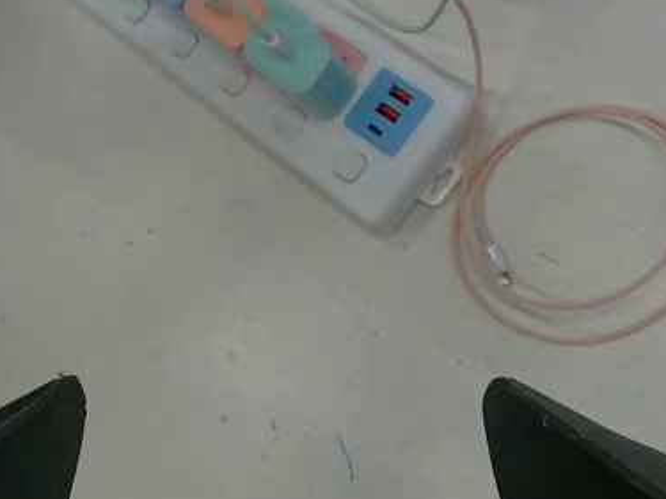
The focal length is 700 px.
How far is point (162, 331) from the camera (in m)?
0.421
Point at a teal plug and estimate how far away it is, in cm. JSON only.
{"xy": [304, 68], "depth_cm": 31.5}
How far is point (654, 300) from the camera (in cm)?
31.9
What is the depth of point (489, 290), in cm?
34.9
